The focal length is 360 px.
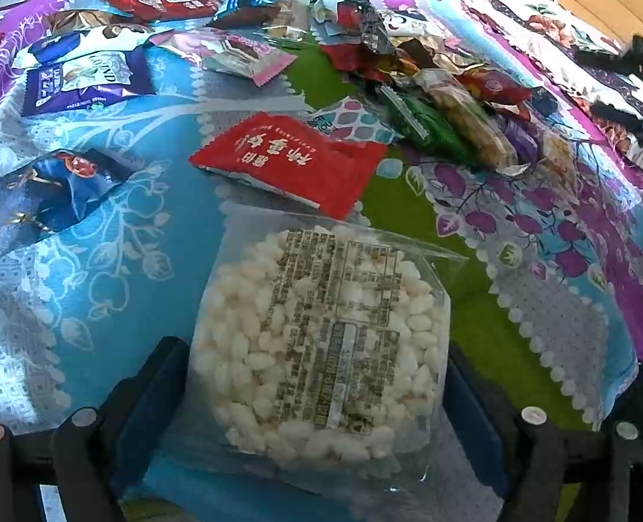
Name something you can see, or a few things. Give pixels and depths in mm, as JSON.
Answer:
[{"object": "red sachet", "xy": [289, 155], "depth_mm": 139}, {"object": "blue foil packet", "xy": [28, 205], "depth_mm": 91}, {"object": "dark blue pouch", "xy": [87, 84], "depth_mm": 143}, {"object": "patterned bedsheet", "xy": [93, 281], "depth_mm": 109}]

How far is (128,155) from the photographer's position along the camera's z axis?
0.141 metres

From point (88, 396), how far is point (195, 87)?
0.549ft

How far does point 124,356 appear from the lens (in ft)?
0.332

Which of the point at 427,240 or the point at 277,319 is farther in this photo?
the point at 427,240

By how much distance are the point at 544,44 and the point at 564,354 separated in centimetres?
60.0

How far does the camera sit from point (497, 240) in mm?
171

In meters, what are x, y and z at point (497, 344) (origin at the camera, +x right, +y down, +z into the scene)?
(0.078, 0.037, 0.142)

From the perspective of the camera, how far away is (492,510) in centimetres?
10.2

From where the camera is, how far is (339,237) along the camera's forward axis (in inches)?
4.13

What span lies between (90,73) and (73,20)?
6.9cm

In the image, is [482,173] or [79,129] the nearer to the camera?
[79,129]

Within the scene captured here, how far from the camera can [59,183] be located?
0.335 feet

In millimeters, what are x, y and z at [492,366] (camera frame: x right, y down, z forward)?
(73, 45, 137)

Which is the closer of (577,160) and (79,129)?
(79,129)

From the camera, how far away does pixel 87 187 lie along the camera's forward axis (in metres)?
0.111

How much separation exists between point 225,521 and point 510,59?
23.09 inches

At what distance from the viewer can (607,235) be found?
0.229m
